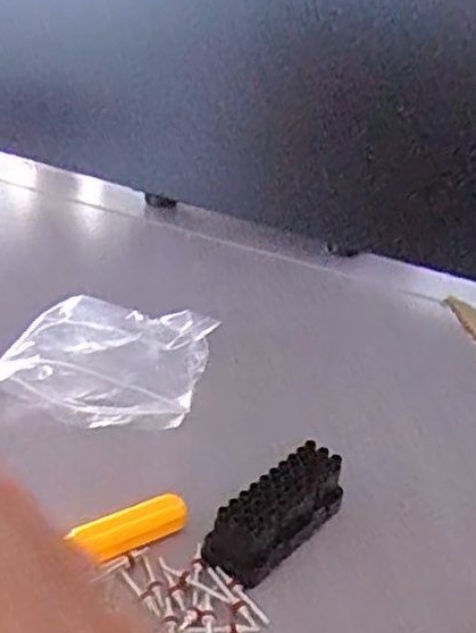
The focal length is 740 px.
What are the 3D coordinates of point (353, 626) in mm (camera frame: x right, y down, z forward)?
(45, 120, 278)

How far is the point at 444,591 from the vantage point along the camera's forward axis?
299mm

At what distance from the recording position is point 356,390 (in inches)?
18.01

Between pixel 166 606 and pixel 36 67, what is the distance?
0.714m

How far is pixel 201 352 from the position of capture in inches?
16.19

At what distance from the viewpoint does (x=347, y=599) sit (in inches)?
11.38

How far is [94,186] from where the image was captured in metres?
0.654

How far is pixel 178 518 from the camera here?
0.304m

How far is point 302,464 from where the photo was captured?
31.8 cm

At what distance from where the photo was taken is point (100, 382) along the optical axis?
0.394m

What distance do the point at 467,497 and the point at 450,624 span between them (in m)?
0.081

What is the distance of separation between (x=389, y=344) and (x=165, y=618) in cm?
27.9

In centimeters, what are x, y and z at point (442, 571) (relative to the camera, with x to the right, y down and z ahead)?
(8.7, 10.9, 30.9)

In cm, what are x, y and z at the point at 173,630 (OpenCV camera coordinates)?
(-2.4, 11.5, 26.0)

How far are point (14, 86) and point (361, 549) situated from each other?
0.738 meters

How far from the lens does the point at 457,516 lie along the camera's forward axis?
34.0cm

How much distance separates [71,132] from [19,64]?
0.514ft
